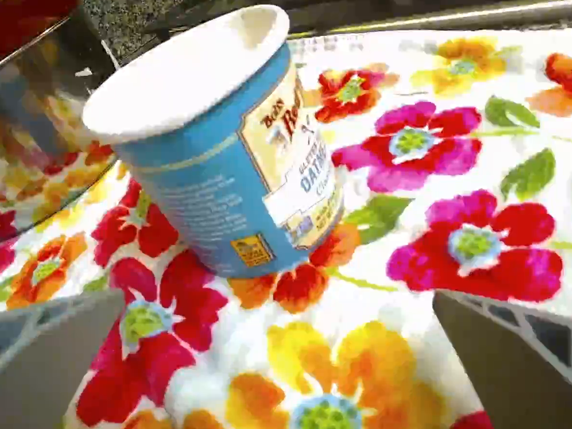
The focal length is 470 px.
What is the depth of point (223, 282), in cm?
19.1
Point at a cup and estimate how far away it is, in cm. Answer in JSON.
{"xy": [206, 119], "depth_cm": 14.2}
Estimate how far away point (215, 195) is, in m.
0.160
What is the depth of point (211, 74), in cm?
20.4
